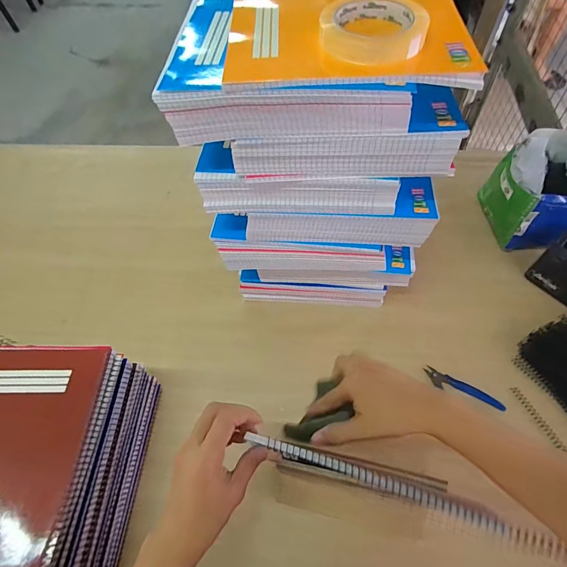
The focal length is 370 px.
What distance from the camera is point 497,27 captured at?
165.8 cm

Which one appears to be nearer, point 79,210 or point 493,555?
point 493,555

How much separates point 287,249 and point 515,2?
1865 mm

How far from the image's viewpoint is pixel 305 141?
0.391m

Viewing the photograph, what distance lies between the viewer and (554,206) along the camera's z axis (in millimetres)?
592

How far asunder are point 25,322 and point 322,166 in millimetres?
628

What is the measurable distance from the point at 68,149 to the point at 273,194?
0.702m

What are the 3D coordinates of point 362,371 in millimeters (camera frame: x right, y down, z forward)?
(83, 90, 383)

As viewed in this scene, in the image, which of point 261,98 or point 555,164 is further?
point 555,164

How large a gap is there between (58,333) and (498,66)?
2.129 meters

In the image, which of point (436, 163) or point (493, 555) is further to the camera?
point (493, 555)

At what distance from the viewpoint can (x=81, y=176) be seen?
0.870 metres

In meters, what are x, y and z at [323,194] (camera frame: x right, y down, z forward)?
(0.051, -0.113, 0.458)

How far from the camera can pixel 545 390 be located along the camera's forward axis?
0.566 m

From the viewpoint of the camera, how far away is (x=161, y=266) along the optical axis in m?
0.735

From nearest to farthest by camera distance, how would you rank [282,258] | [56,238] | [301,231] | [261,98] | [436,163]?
[261,98] → [436,163] → [301,231] → [282,258] → [56,238]

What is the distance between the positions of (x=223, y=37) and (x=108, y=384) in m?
0.424

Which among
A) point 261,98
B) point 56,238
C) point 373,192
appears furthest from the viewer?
point 56,238

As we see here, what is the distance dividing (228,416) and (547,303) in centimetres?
62.1

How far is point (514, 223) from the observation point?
658 millimetres

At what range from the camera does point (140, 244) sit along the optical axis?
29.77 inches

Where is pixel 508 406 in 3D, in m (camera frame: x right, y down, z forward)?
(0.346, 0.188, 0.563)

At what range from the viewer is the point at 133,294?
72.5 centimetres
